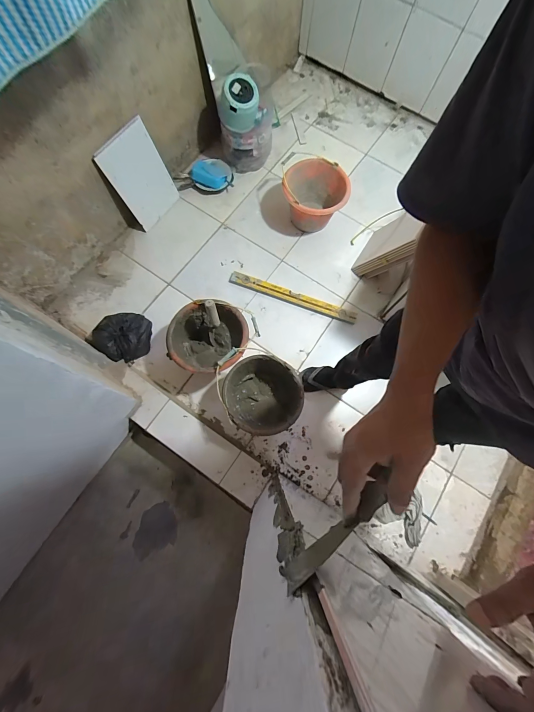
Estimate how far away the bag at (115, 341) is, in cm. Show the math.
Endpoints: (86, 340), (151, 339)
Physical span ≈ 26.0 cm
Span in pixels = √((151 − 86)² + (340 − 339)²) = 65 px
Focal length ≈ 290 px
Depth = focal length × physical span / span in pixels = 290 × 26.0 / 65 = 116.0 cm
